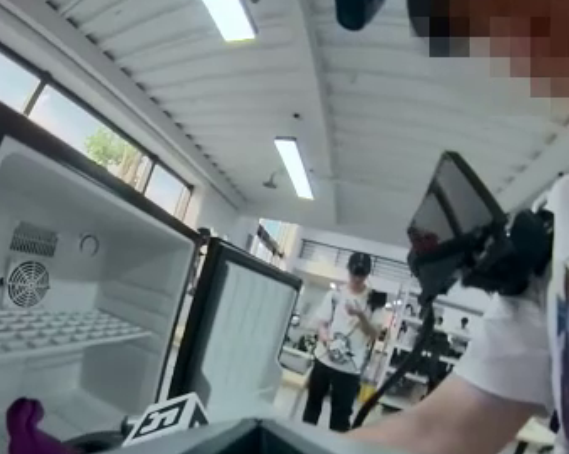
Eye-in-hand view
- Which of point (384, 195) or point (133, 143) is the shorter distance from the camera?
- Point (133, 143).
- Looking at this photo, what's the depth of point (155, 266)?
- 0.43 m.
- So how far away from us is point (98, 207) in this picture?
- 0.28 m.
